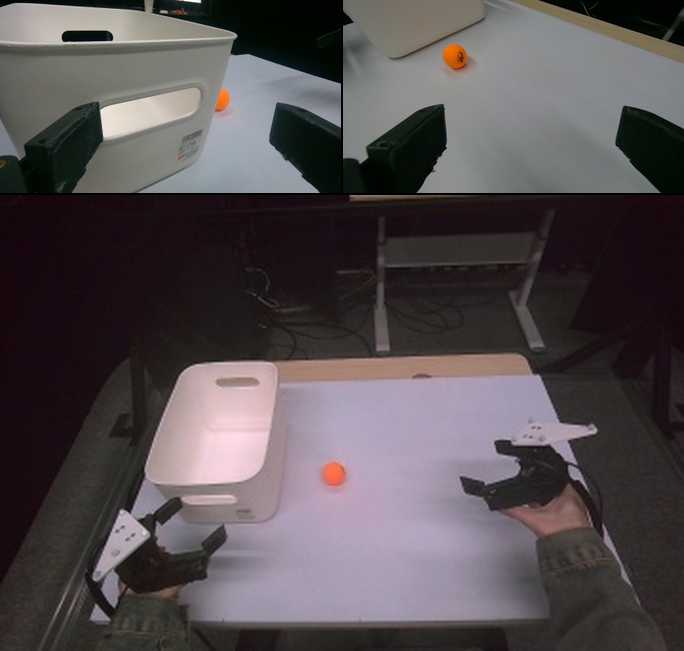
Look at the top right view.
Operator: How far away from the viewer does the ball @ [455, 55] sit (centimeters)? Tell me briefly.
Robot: The ball @ [455, 55] appears at a camera distance of 28.5 centimeters.
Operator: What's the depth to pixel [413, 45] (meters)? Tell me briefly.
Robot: The z-distance from the camera to pixel [413, 45] is 0.336 meters.
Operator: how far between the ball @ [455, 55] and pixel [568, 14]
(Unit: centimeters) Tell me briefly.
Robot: The real-world distance between the ball @ [455, 55] and pixel [568, 14] is approximately 34.4 centimeters.
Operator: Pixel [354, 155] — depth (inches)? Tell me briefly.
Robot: Pixel [354, 155] lies at roughly 8.4 inches from the camera.
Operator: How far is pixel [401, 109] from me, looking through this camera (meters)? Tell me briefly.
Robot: The camera sees pixel [401, 109] at a depth of 0.257 meters.
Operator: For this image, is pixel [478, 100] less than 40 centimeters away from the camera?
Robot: Yes
